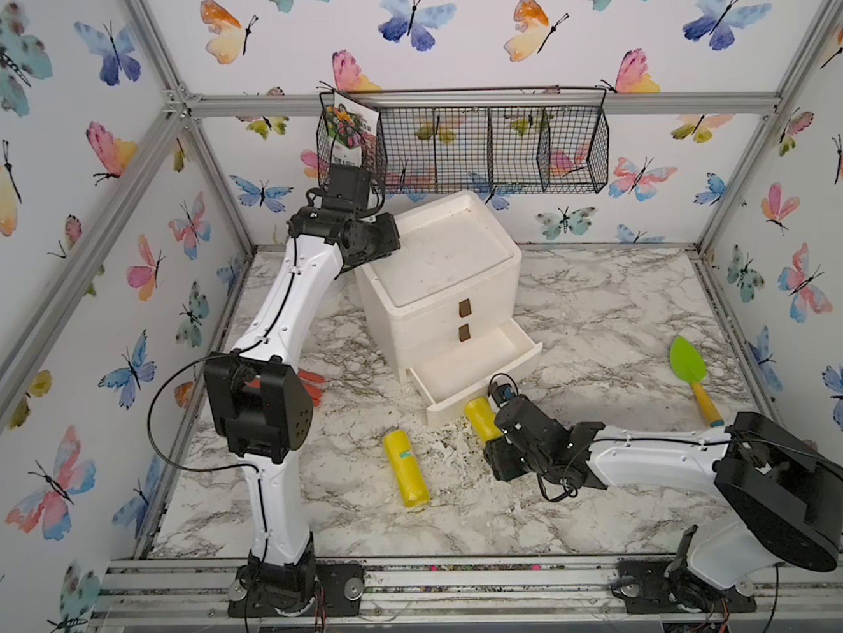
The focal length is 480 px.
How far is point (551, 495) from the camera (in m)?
0.847
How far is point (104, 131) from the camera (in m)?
0.788
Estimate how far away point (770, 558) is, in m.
0.518
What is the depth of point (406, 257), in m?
0.888
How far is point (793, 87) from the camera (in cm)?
91.4
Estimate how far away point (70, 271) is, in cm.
65.1
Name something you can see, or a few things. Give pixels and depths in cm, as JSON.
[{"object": "yellow trash bag roll", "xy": [415, 491], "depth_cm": 81.3}, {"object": "white top drawer", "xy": [463, 305], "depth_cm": 85.5}, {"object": "aluminium base rail", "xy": [121, 593], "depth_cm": 76.1}, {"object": "white three-drawer cabinet", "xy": [443, 305], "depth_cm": 82.4}, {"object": "red work glove", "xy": [313, 382], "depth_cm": 99.2}, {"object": "seed packet in basket", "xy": [349, 124], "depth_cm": 89.7}]
